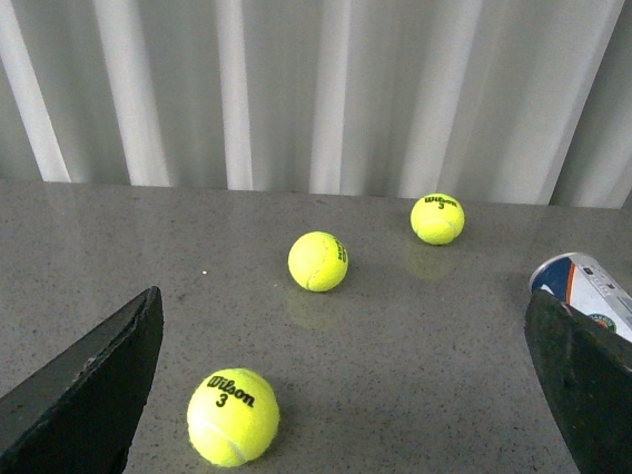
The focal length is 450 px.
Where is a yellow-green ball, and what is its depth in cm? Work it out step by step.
Pixel: (231, 412)
Endpoints: (188, 423), (278, 410)
Size in pixels = √((278 − 188)² + (423 − 410)²) = 91 px
Physical size ≈ 6.5 cm
Depth = focal length × physical size ÷ size in pixels = 450 × 6.5 ÷ 91 = 32.1 cm
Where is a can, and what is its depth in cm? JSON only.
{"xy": [573, 276], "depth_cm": 38.4}
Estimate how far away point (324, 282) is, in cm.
48.7
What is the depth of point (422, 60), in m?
0.61
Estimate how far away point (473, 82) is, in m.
0.62
